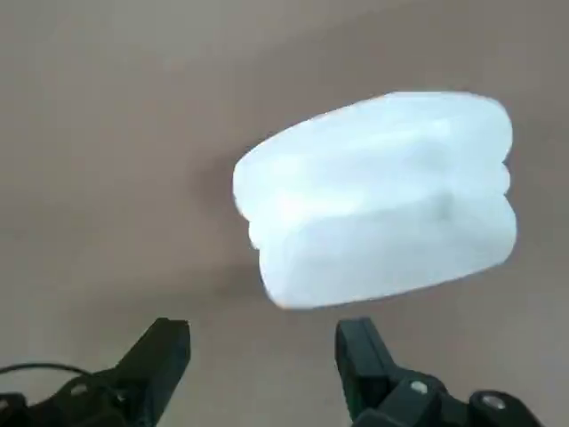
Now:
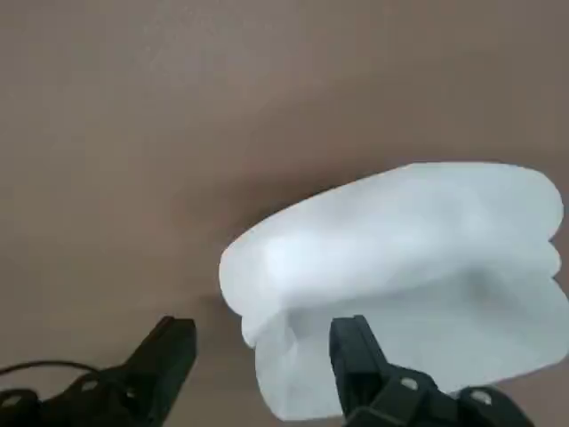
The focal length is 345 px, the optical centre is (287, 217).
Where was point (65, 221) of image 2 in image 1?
[99, 146]
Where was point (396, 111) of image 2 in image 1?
[383, 56]
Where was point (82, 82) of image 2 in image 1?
[114, 21]
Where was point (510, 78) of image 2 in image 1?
[480, 30]
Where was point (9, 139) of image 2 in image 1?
[51, 71]
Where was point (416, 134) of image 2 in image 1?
[398, 77]
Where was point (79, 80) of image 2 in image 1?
[112, 20]
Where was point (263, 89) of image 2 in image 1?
[271, 33]
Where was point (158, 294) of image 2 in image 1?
[177, 212]
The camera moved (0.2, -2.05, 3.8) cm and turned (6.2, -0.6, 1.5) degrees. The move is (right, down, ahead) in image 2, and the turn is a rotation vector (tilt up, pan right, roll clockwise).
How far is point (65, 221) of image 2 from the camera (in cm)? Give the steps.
Match in image 1: (99, 146)
Lens distortion: small
Without the rotation = (99, 146) rotated by (-6.2, 0.6, -1.5) degrees = (105, 189)
Disparity in x = 105 - 65 = 40 px
Pixels from centre = 105 - 287 = -182 px
Depth = (focal length · move right - pixels from centre · move ahead) / disparity = (345 · 0.2 - (-182) · 3.8) / 40 = (69 - (-691.6)) / 40 = 760.6 / 40 = 19.0 cm
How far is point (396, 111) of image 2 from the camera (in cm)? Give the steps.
Match in image 1: (383, 56)
Lens distortion: small
Without the rotation = (383, 56) rotated by (-6.2, 0.6, -1.5) degrees = (379, 97)
Disparity in x = 379 - 396 = -17 px
Pixels from centre = 379 - 287 = 92 px
Depth = (focal length · move right - pixels from centre · move ahead) / disparity = (345 · 0.2 - 92 · 3.8) / (-17) = (69 - 349.6) / (-17) = -280.6 / (-17) = 16.5 cm
